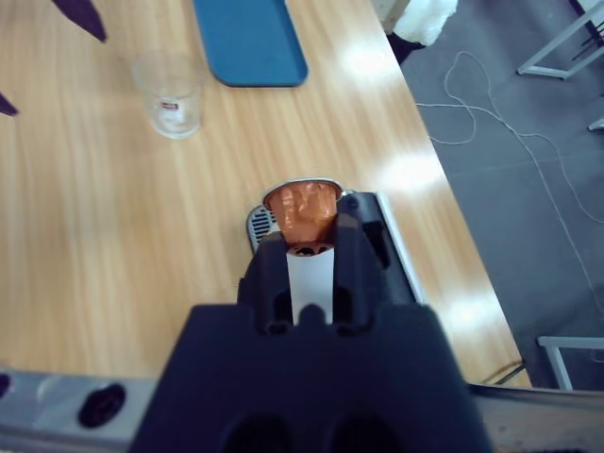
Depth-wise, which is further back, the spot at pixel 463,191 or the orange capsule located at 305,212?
the spot at pixel 463,191
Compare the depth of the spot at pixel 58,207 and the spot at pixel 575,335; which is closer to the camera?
the spot at pixel 58,207
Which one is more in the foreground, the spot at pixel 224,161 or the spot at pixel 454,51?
the spot at pixel 224,161
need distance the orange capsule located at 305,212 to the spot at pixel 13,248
37.7 cm
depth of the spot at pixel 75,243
32.2 cm
